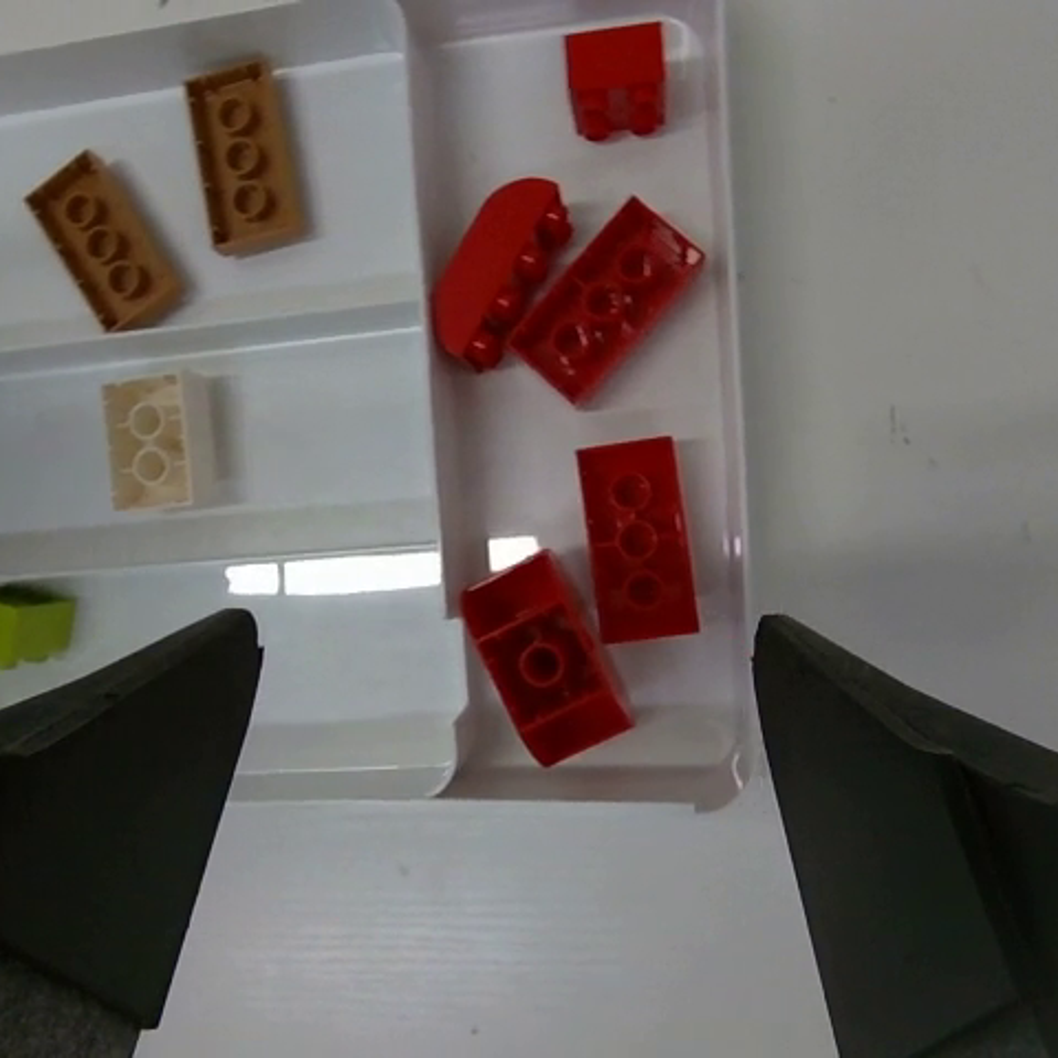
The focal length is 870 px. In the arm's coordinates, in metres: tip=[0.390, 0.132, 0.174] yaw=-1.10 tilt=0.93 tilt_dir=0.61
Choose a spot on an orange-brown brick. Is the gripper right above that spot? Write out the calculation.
Orange-brown brick: at (234, 104)
Where the gripper would land: (591, 600)
Offset right in the picture ≈ -0.131 m
Offset up in the picture ≈ 0.178 m
Picture right, in the arm's axes = (cos(yaw), sin(yaw)) = (cos(-1.10), sin(-1.10)) = (0.454, -0.891)
Picture up, in the arm's axes = (-sin(yaw), cos(yaw)) = (0.891, 0.454)
Move = offset right × picture right + offset up × picture up = -0.131 × (0.454, -0.891) + 0.178 × (0.891, 0.454) = (0.099, 0.198) m
New position = tip + move = (0.390, 0.132) + (0.099, 0.198) = (0.489, 0.330) m
Length of the move = √(0.099² + 0.198²) = 0.221 m
Lined up (within 0.02 m)? 0.221 ≥ 0.02, so no
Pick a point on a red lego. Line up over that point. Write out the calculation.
Red lego: at (547, 666)
Where the gripper would land: (591, 600)
Offset right in the picture ≈ -0.011 m
Offset up in the picture ≈ -0.020 m
Picture right, in the arm's axes = (cos(yaw), sin(yaw)) = (cos(-1.10), sin(-1.10)) = (0.454, -0.891)
Picture up, in the arm's axes = (-sin(yaw), cos(yaw)) = (0.891, 0.454)
Move = offset right × picture right + offset up × picture up = -0.011 × (0.454, -0.891) + (-0.020) × (0.891, 0.454) = (-0.023, 0.001) m
New position = tip + move = (0.390, 0.132) + (-0.023, 0.001) = (0.367, 0.133) m
Length of the move = √((-0.023)² + 0.001²) = 0.023 m
Lined up already (within 0.02 m)? 0.023 ≥ 0.02, so no
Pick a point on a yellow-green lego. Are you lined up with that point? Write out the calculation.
Yellow-green lego: at (14, 622)
Where the gripper would land: (591, 600)
Offset right in the picture ≈ -0.198 m
Offset up in the picture ≈ -0.009 m
Picture right, in the arm's axes = (cos(yaw), sin(yaw)) = (cos(-1.10), sin(-1.10)) = (0.454, -0.891)
Picture up, in the arm's axes = (-sin(yaw), cos(yaw)) = (0.891, 0.454)
Move = offset right × picture right + offset up × picture up = -0.198 × (0.454, -0.891) + (-0.009) × (0.891, 0.454) = (-0.098, 0.172) m
New position = tip + move = (0.390, 0.132) + (-0.098, 0.172) = (0.292, 0.304) m
Length of the move = √((-0.098)² + 0.172²) = 0.198 m
Lined up (within 0.02 m)? 0.198 ≥ 0.02, so no
